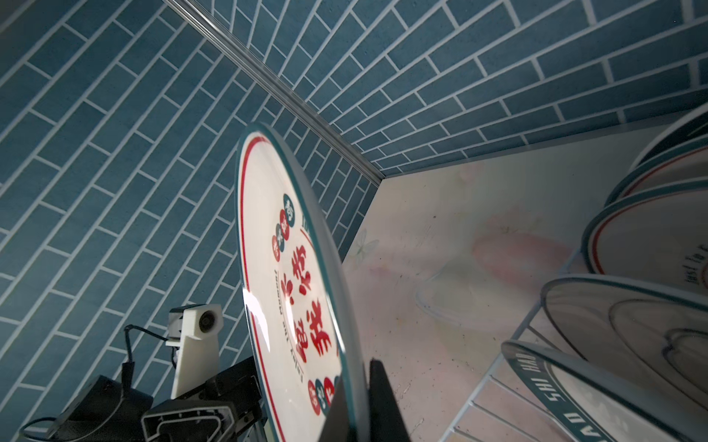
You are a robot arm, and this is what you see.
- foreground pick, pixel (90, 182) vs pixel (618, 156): pixel (618, 156)
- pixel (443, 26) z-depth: 35.5 cm
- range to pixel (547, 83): 35.8 cm
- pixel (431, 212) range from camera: 54.1 cm
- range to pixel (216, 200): 60.0 cm
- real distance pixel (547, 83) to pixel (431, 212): 26.9 cm
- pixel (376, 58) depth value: 45.2 cm
